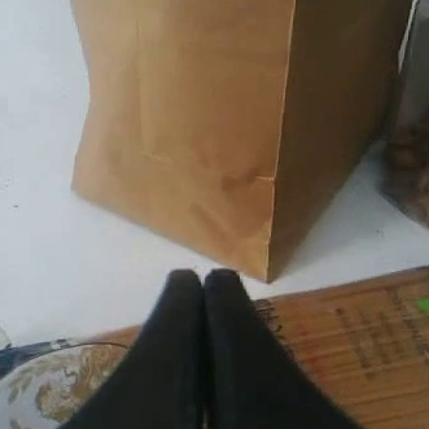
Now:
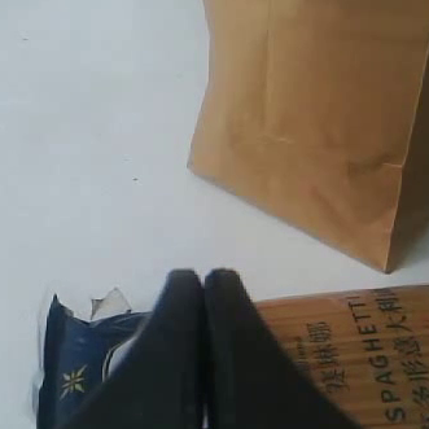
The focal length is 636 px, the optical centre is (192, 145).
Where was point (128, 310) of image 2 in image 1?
[8, 345]
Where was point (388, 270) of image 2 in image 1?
[269, 280]
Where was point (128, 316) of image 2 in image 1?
[5, 352]
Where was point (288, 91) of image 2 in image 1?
[161, 110]
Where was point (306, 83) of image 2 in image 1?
[177, 102]
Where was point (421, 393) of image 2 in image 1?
hidden
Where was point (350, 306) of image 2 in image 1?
hidden
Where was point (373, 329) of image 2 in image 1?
hidden
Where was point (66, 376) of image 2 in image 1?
out of view
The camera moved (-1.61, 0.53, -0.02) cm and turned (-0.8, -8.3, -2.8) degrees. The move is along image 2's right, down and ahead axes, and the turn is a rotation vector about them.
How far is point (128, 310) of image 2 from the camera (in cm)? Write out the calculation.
In image 1: (8, 345)
Lens distortion: small
With the camera's turn undone = (8, 345) rotated by (0.8, 8.3, 2.8) degrees = (96, 323)
Shift in x = 96 - 128 = -32 px
Pixels from centre = 96 - 192 = -96 px
Depth = (focal length · move right - pixels from centre · move ahead) / shift = (636 · (-1.61) - (-96) · (-0.02)) / (-32) = (-1023.96 - 1.92) / (-32) = -1025.88 / (-32) = 32.1 cm
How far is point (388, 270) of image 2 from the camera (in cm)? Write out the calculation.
In image 1: (269, 280)
Lens distortion: small
With the camera's turn undone = (269, 280) rotated by (0.8, 8.3, 2.8) degrees = (358, 280)
Shift in x = 358 - 388 = -30 px
Pixels from centre = 358 - 192 = 166 px
Depth = (focal length · move right - pixels from centre · move ahead) / shift = (636 · (-1.61) - 166 · (-0.02)) / (-30) = (-1023.96 - (-3.32)) / (-30) = -1020.64 / (-30) = 34.0 cm
